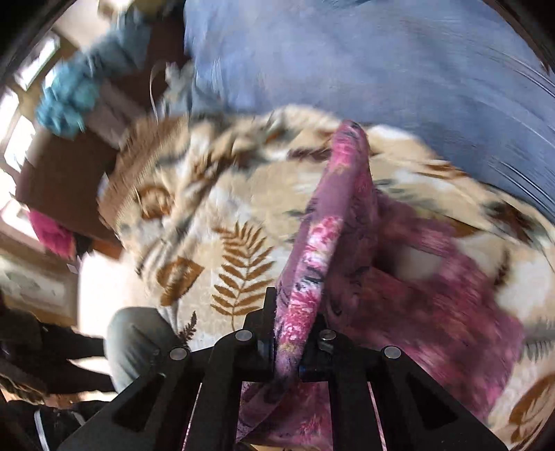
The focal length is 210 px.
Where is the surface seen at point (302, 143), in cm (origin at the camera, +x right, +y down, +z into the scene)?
(3.8, -16.5, 34.9)

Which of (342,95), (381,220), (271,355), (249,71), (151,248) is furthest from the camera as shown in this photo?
(151,248)

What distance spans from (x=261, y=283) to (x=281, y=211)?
113 mm

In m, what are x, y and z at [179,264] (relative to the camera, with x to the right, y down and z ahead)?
(-0.194, 0.051, 0.373)

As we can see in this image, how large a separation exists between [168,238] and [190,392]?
0.424 meters

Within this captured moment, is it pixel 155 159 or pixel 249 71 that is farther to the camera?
pixel 155 159

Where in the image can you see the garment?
(332,215)

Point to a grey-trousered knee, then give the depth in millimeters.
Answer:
[138, 343], 286 millimeters

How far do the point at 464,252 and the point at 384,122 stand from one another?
0.225 meters

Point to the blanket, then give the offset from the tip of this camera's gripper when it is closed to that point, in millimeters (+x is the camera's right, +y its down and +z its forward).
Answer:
(207, 226), offset (-134, -58, 242)

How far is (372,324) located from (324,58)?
391 millimetres

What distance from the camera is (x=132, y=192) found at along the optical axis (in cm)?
43.9

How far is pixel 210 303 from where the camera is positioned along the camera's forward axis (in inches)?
13.06

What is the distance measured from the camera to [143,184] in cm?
44.0

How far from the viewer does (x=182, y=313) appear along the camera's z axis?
0.361 metres

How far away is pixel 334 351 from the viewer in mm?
70

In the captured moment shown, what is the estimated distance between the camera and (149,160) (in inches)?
17.35

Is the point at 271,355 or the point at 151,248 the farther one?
the point at 151,248

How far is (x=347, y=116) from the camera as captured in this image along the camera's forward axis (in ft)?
1.031

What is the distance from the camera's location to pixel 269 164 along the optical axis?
35.4cm
